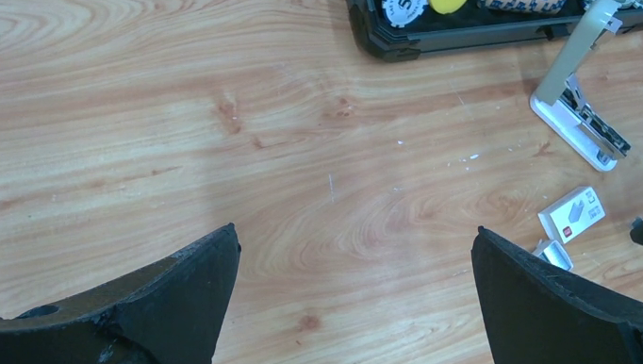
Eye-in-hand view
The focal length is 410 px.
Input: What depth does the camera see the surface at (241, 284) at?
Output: Around 303 mm.
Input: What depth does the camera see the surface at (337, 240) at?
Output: Around 319 mm.
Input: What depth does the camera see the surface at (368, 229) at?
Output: Around 325 mm.
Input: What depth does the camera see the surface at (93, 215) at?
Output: Around 295 mm.
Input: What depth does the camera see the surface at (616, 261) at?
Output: Around 359 mm.
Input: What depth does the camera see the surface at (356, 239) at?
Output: Around 322 mm.
